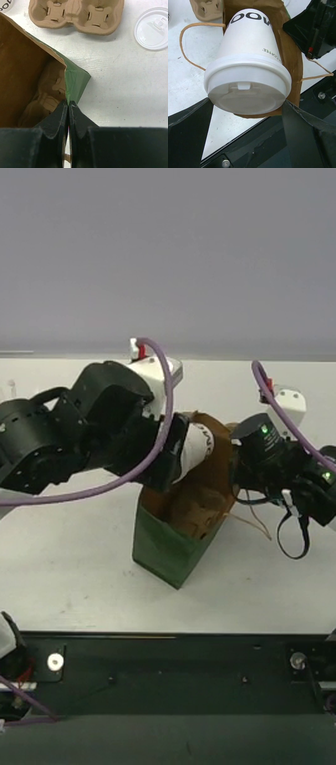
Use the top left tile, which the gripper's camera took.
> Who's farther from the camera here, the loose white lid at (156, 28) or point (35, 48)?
The loose white lid at (156, 28).
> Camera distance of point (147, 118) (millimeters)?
371 mm.
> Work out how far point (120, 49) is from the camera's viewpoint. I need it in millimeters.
379 mm.
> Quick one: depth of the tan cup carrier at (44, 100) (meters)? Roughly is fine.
0.35 m.
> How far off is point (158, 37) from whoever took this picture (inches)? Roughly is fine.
14 in.
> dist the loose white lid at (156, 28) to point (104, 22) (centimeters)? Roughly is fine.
12 cm.
